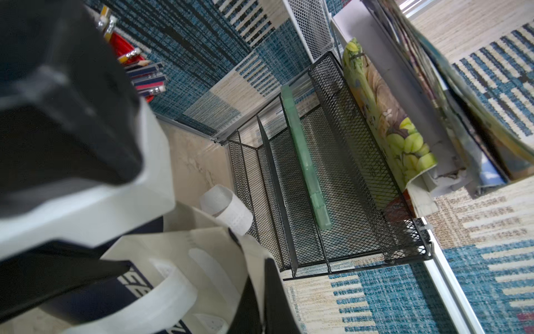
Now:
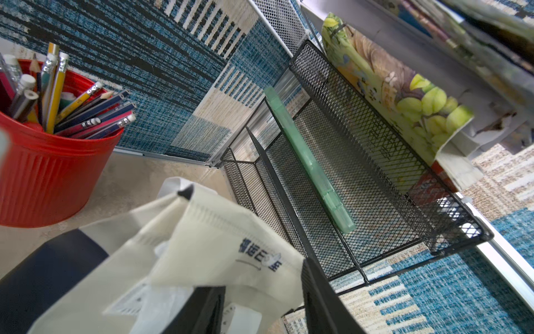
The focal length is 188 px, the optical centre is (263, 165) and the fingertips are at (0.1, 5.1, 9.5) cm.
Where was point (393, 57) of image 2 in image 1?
[394, 97]
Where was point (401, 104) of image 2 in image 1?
[390, 137]
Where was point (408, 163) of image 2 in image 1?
[386, 185]
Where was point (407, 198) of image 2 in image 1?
[382, 214]
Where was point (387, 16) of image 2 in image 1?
[399, 57]
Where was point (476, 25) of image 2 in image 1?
[453, 96]
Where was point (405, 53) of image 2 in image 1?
[404, 95]
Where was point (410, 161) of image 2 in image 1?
[388, 184]
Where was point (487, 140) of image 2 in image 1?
[445, 183]
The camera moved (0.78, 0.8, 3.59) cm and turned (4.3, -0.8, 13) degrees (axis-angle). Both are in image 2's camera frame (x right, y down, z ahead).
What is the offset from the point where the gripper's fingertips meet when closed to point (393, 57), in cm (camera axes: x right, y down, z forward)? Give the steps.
In image 1: (394, 97)
Lens distortion: small, but non-square pixels can throw off triangulation
Depth by eye ≈ 17.1 cm
Right of the camera ≈ 11.9 cm
Down from the camera ≈ -9.1 cm
From the fingertips = (right, down, depth) - fingertips = (11.9, -9.1, 17.1) - (0.1, 5.1, 9.5) = (11.8, -14.2, 7.6) cm
Between the fingers? no
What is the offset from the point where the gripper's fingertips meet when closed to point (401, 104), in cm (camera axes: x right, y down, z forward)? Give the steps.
In image 1: (390, 137)
Lens distortion: small, but non-square pixels can throw off triangulation
Depth by eye ≈ 17.2 cm
Right of the camera ≈ 12.6 cm
Down from the camera ≈ -5.2 cm
From the fingertips = (right, down, depth) - fingertips = (12.6, -5.2, 17.2) - (0.1, 5.1, 9.5) = (12.5, -10.3, 7.7) cm
Between the fingers? no
